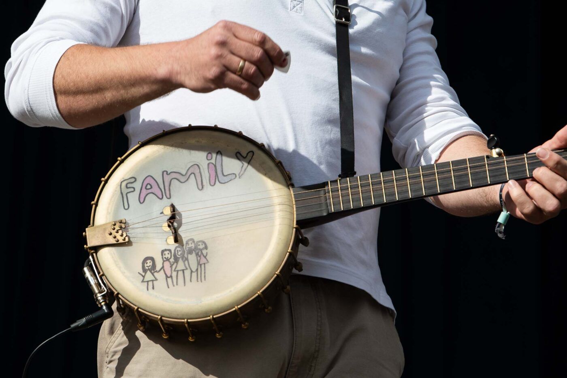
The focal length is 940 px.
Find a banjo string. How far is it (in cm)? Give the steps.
Position in the image: (322, 195)
Endpoints: (135, 222), (561, 154)
Apparent size = √((561 − 135)² + (222 − 154)²) = 431 px
Physical size ≈ 59.6 cm
Depth = focal length × physical size ÷ apparent size = 940 × 59.6 ÷ 431 = 130.0 cm
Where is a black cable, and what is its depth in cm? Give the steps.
Position in the image: (39, 347)
Endpoints: (21, 374), (70, 327)
Apparent size = √((70 − 21)² + (374 − 327)²) = 68 px
Physical size ≈ 9.9 cm
Depth = focal length × physical size ÷ apparent size = 940 × 9.9 ÷ 68 = 136.9 cm
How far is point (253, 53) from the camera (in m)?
1.18
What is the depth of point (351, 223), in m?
1.40
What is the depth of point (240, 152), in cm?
131.9
